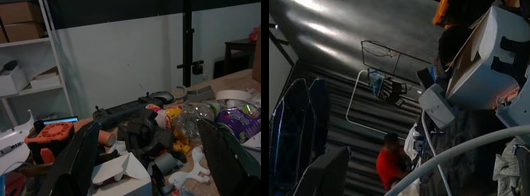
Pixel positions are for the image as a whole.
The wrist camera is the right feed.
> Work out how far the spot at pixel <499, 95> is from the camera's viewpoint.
From the viewpoint of this photo, the spot at pixel <499, 95> is 305 millimetres away.
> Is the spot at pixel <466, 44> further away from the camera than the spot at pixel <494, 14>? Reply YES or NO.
YES
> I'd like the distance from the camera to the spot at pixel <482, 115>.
Relative to the camera, the spot at pixel <482, 115> sits at a depth of 276 millimetres.
